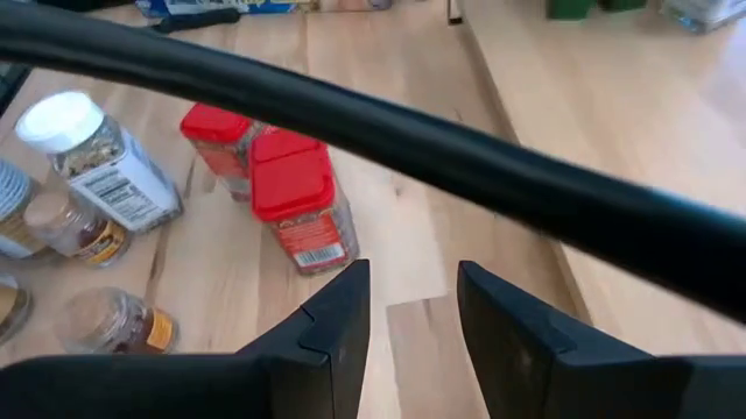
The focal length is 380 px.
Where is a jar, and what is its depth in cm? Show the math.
Position in the image: (101, 162)
Endpoints: (75, 190), (129, 135)
Apparent size = sqrt((129 - 75)^2 + (190 - 135)^2) = 77 px
Actual size ≈ 5.0 cm
Distance = focal length * actual size / apparent size = 380 * 5.0 / 77 = 24.7 cm
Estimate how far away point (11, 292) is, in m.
0.268
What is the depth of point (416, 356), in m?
0.227
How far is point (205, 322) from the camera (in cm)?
25.6
